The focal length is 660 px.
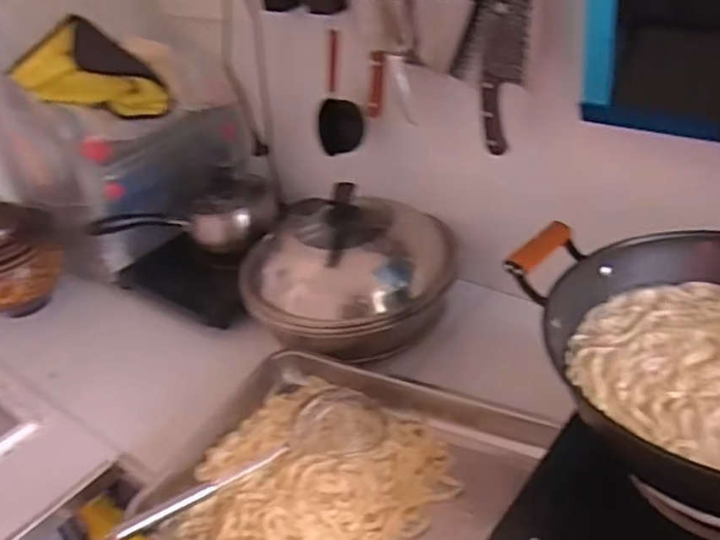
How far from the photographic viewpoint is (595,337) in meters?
0.677

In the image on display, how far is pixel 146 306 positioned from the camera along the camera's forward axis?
1.231 metres

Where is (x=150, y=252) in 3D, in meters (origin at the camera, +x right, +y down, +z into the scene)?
(-0.397, -0.033, 1.264)

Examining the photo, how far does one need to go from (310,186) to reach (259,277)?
0.393m

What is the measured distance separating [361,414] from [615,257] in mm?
392

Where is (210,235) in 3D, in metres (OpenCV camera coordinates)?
(-0.274, -0.063, 1.224)

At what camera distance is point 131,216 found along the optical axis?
48.18 inches

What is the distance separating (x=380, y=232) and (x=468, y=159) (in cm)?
17.0

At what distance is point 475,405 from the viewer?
938mm

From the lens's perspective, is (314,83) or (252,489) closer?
(252,489)

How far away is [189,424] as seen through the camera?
3.353 feet

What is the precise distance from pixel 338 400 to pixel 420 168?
0.386m

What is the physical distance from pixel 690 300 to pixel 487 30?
0.420 meters

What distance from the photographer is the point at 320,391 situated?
0.934 meters

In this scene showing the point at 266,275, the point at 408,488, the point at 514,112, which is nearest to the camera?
the point at 408,488

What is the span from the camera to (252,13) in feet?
3.697

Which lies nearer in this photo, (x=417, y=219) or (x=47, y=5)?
(x=417, y=219)

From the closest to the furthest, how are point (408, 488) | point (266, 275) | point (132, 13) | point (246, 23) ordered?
point (408, 488) → point (266, 275) → point (246, 23) → point (132, 13)

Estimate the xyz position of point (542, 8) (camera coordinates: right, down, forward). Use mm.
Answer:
(219, -315, 786)

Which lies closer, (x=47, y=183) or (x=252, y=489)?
(x=252, y=489)

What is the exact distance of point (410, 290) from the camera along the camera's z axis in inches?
40.10

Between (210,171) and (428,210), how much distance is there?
457 millimetres

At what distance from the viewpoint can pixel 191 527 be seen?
0.801m
